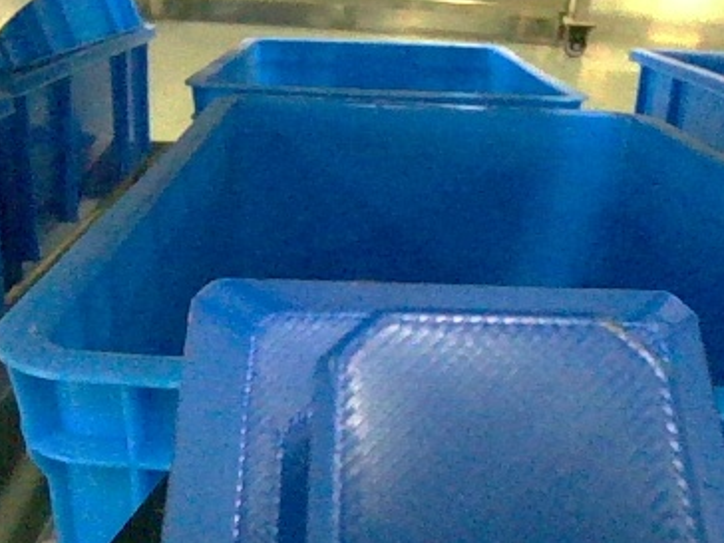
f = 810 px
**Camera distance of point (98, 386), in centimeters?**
It's about 20.3 centimeters away.

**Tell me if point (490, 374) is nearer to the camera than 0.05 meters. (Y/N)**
N

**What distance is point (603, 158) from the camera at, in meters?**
Approximately 0.597 meters.

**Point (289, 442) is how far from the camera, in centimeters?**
6.3 centimeters.

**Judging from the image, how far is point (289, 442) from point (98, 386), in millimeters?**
154 millimeters

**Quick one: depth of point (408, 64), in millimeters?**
I'd say 1014 millimeters.

